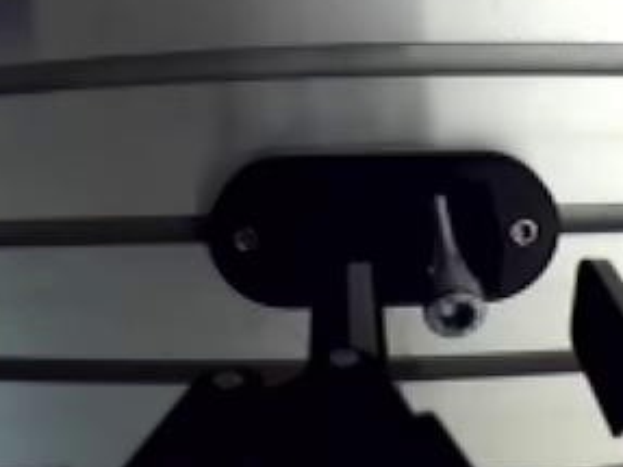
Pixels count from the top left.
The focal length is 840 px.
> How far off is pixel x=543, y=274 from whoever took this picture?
Looks like 24.2 cm.
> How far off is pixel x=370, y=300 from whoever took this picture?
Looks like 16.1 cm.
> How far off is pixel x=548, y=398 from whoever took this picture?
Looks like 27.2 cm.
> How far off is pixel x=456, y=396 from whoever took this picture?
Looks like 27.2 cm.
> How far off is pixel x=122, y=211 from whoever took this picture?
Looks like 25.5 cm.
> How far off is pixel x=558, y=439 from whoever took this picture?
Looks like 27.7 cm.
